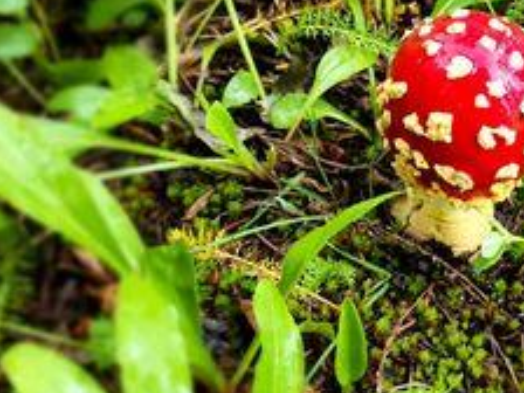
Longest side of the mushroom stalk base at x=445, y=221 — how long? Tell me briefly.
About 3.4 cm, I think.
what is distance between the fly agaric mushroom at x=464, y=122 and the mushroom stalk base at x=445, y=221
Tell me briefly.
About 7.3 cm apart.
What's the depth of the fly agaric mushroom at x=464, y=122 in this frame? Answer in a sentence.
It's about 60.2 cm away.
